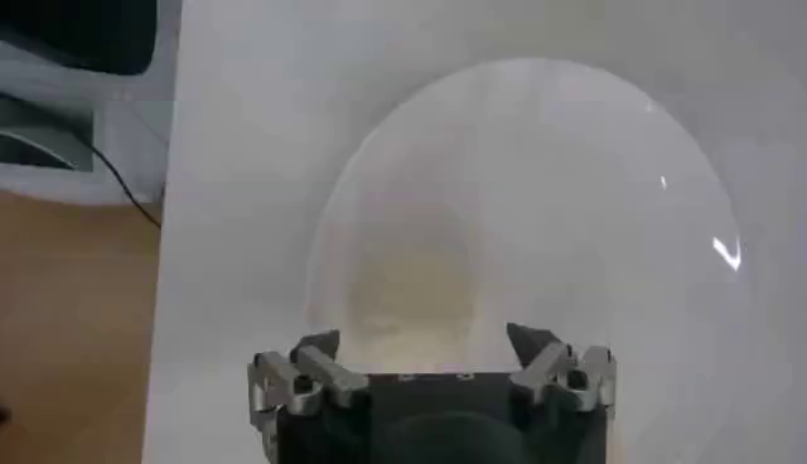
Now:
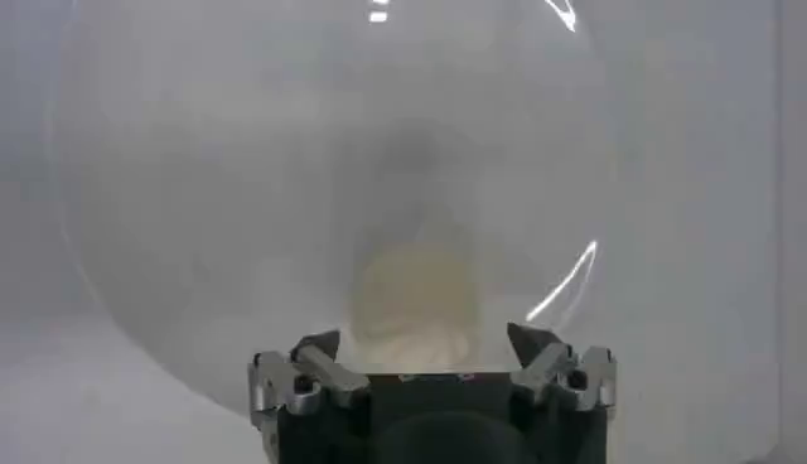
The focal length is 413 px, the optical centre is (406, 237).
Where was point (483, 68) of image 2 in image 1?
[635, 231]
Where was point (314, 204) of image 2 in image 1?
[484, 336]
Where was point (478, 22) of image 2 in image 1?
[637, 192]
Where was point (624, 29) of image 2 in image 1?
[758, 200]
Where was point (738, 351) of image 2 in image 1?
out of view
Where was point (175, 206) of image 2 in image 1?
[379, 329]
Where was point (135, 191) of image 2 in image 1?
[353, 315]
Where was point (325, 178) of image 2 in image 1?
[496, 315]
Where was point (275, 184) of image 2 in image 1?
[456, 317]
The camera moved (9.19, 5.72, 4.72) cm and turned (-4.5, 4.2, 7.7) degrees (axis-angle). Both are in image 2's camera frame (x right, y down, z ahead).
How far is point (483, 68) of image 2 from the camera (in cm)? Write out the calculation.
Same point in image 1: (635, 231)
Lens distortion: small
Corrected for the turn = (635, 231) rotated by (4.5, -4.2, -7.7) degrees = (594, 172)
Disparity in x = 594 - 483 = 111 px
Pixels from centre = 594 - 406 = 188 px
Depth = (focal length * move right - pixels from centre * move ahead) / disparity = (413 * 9.19 - 188 * 4.72) / 111 = (3795.47 - 887.36) / 111 = 2908.11 / 111 = 26.2 cm
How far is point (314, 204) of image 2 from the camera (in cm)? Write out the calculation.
Same point in image 1: (484, 336)
Lens distortion: small
Corrected for the turn = (484, 336) rotated by (4.5, -4.2, -7.7) degrees = (462, 292)
Disparity in x = 462 - 314 = 148 px
Pixels from centre = 462 - 406 = 56 px
Depth = (focal length * move right - pixels from centre * move ahead) / disparity = (413 * 9.19 - 56 * 4.72) / 148 = (3795.47 - 264.32) / 148 = 3531.15 / 148 = 23.9 cm
